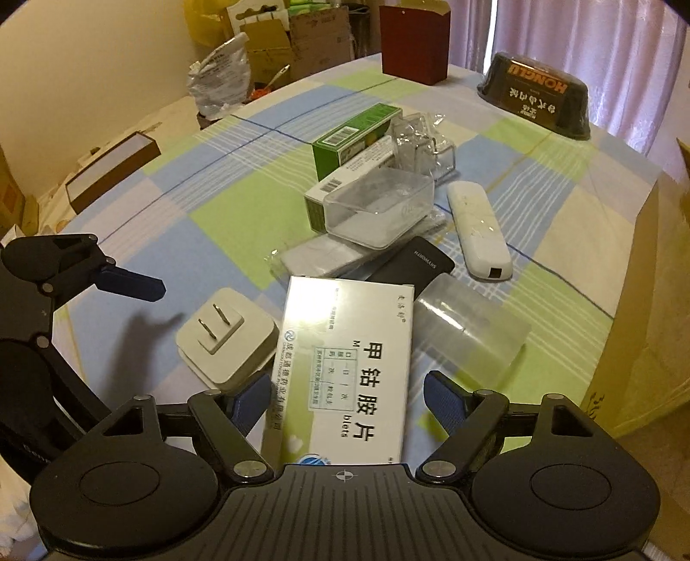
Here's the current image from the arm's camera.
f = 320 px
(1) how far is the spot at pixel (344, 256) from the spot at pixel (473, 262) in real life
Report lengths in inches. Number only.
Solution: 3.9
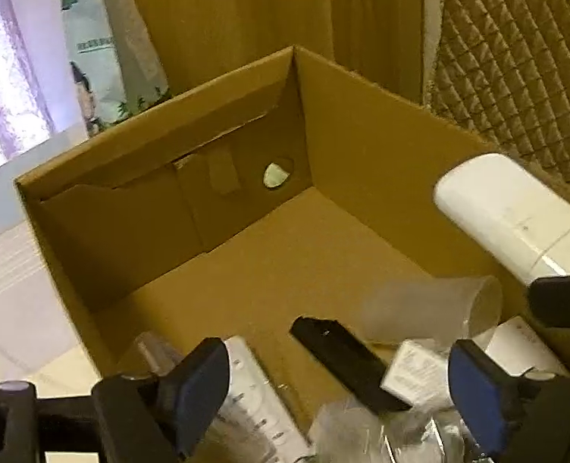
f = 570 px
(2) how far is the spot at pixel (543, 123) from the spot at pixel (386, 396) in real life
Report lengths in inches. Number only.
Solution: 21.8
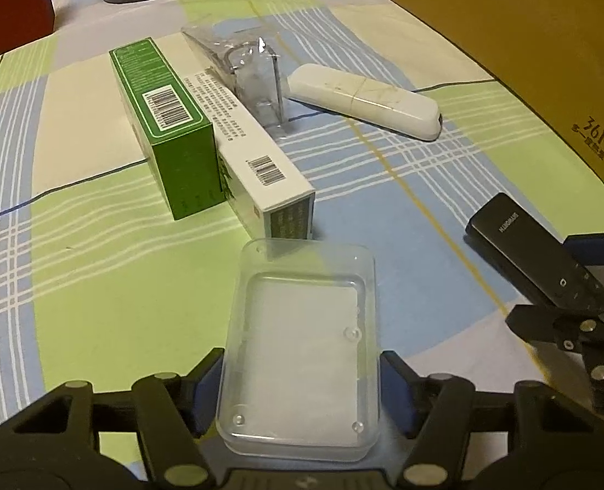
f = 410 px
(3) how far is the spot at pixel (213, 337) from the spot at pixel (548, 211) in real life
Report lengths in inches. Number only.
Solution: 8.4
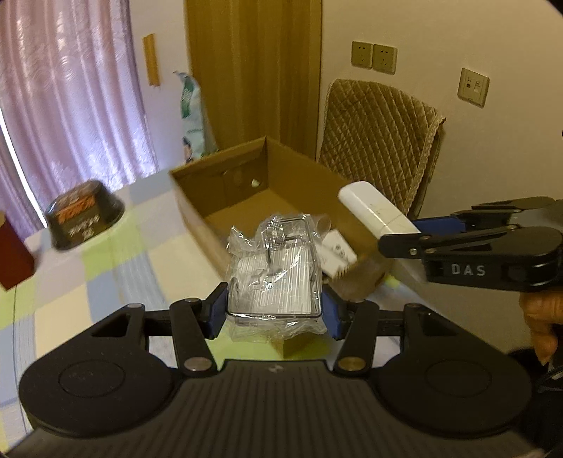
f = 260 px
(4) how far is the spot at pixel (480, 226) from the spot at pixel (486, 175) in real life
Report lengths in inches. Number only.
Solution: 23.3
